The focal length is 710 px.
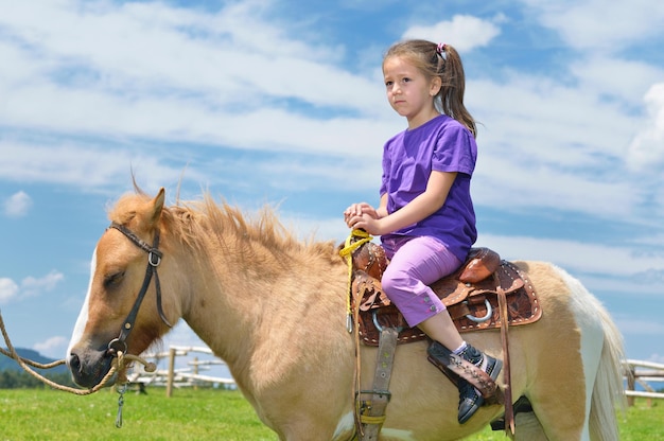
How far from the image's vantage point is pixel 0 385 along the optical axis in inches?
1320

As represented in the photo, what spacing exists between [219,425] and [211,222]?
9.48 meters

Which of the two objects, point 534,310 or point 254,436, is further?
point 254,436

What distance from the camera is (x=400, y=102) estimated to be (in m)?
4.96

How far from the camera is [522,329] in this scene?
471cm

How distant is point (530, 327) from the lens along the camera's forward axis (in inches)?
186

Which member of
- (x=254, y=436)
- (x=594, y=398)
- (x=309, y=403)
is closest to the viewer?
(x=309, y=403)

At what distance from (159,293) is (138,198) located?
0.68 metres

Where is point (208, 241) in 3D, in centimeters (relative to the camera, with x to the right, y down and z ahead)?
(-79, 13, 455)

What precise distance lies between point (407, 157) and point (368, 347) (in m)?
1.34

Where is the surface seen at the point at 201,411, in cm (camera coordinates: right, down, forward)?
(-293, 429, 1585)

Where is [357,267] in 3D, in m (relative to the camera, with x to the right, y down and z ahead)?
(0.17, 0.32, 4.73)

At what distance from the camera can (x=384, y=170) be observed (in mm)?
5215

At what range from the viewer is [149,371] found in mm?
4426

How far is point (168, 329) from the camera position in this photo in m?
4.45

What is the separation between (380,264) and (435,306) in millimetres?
519

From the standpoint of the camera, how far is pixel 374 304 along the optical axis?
14.8 ft

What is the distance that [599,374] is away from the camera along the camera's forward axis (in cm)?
509

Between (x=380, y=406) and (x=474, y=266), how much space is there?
3.73ft

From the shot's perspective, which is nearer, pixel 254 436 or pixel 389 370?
pixel 389 370

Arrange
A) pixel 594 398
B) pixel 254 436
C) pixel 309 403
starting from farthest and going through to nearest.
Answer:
pixel 254 436, pixel 594 398, pixel 309 403

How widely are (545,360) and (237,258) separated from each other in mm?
2177

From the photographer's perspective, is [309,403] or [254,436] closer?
[309,403]
